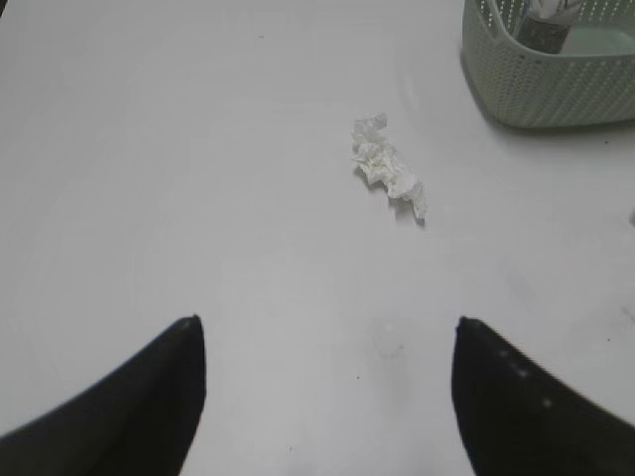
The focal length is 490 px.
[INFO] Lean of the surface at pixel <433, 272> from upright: 90 degrees
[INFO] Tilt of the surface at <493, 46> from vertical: 8 degrees
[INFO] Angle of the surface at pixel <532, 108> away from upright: 9 degrees
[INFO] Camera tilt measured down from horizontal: 60 degrees
